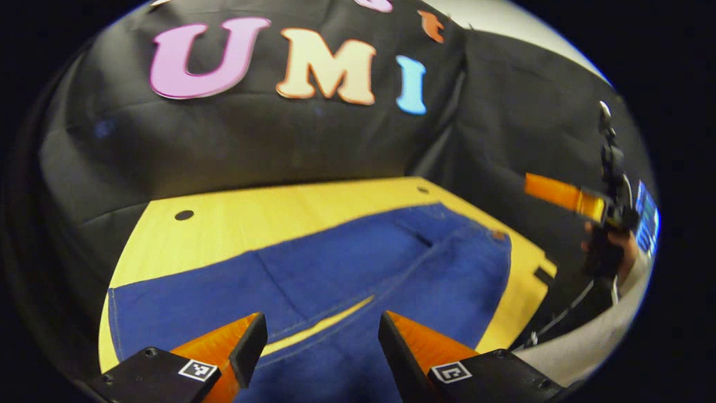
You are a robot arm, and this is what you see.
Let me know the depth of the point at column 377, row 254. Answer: 40.4 centimeters.
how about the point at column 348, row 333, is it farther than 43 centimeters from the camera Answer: No.
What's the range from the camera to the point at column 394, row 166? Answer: 86.2 centimeters.
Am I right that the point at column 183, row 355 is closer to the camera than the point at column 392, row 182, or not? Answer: Yes.
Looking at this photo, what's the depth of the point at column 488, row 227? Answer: 61.4 centimeters.
